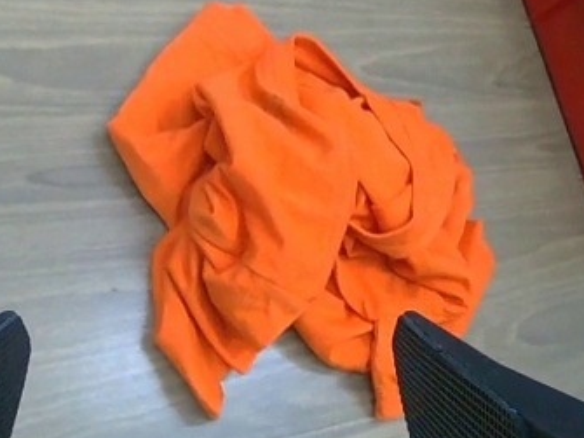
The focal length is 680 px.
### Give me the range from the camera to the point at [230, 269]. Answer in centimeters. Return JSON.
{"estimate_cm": 34.9}

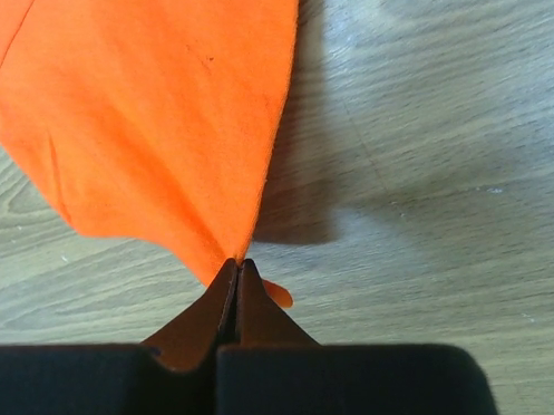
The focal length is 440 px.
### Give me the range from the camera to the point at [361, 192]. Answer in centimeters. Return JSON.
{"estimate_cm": 16.2}

